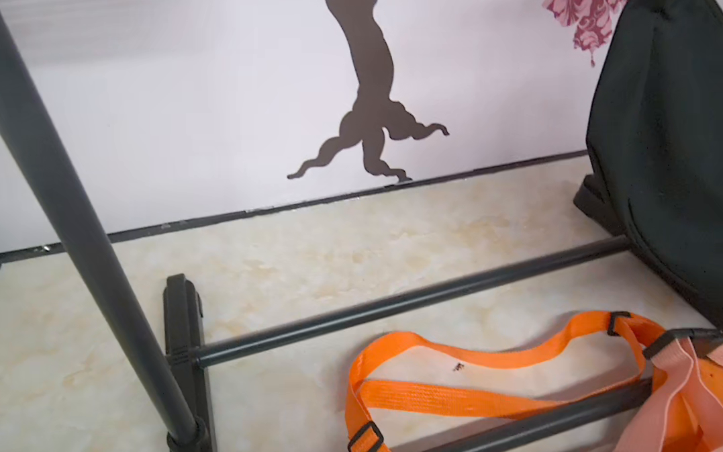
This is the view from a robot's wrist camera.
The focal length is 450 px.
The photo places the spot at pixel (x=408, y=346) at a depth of 469 millimeters.
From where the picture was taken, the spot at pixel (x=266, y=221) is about 619 millimeters away.
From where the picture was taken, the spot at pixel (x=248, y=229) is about 609 millimeters away.
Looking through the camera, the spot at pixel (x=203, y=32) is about 524 millimeters away.
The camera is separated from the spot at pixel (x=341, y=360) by 460 millimeters.
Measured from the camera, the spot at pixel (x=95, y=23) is 478 millimeters away.
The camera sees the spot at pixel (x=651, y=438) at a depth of 368 millimeters.
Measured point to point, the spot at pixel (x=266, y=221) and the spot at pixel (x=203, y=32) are 232 millimeters apart.
